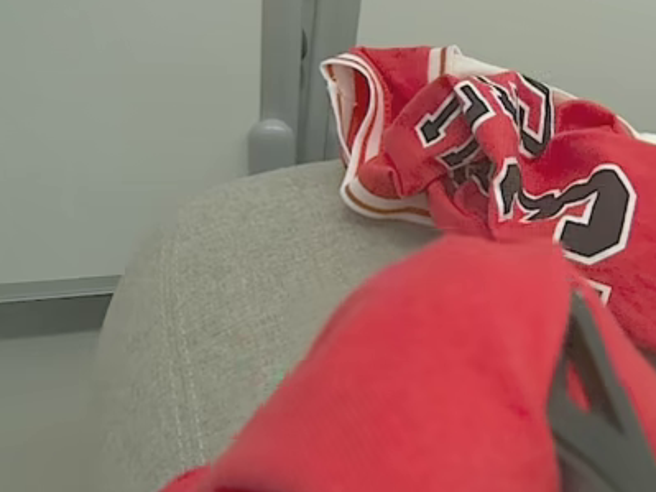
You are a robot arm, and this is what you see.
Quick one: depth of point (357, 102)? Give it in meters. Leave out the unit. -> 0.411
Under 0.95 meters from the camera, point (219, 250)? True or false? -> True
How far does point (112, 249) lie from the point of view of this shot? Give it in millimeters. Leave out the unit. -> 740
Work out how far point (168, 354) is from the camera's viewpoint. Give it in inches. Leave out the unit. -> 13.8
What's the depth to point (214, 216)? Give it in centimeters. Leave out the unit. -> 41.2
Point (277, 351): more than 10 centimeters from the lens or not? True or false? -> True
